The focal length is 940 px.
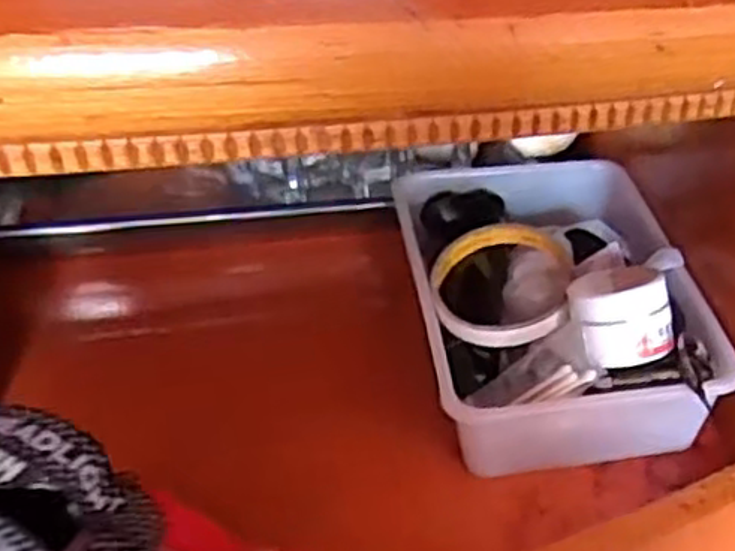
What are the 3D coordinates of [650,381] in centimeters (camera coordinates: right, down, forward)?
(14.9, 5.6, 47.6)

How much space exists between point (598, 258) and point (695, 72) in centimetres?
29.6

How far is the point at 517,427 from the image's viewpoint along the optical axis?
1.584 feet

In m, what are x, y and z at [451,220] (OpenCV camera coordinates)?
(0.054, -0.034, 0.591)

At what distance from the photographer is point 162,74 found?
0.793ft

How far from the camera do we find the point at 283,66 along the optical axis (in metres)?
0.244

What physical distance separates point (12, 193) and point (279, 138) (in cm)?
51.2

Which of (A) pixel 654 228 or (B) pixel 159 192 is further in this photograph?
(B) pixel 159 192

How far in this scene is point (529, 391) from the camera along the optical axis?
0.479 metres

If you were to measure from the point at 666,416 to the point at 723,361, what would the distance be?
0.043 metres

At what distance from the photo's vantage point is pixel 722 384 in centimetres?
47.0

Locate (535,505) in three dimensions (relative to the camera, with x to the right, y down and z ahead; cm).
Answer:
(8.7, 12.0, 47.8)

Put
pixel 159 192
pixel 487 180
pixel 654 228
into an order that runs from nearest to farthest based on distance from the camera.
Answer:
pixel 654 228, pixel 487 180, pixel 159 192

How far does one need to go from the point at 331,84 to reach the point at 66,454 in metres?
0.169

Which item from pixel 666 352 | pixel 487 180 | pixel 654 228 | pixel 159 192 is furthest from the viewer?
pixel 159 192

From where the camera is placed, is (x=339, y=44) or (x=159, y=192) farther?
(x=159, y=192)

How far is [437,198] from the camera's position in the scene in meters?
0.599

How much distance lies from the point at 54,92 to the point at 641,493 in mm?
365

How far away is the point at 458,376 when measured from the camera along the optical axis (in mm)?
531

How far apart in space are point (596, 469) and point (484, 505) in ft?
0.217

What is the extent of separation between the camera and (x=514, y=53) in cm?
24.7

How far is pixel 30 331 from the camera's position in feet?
1.996
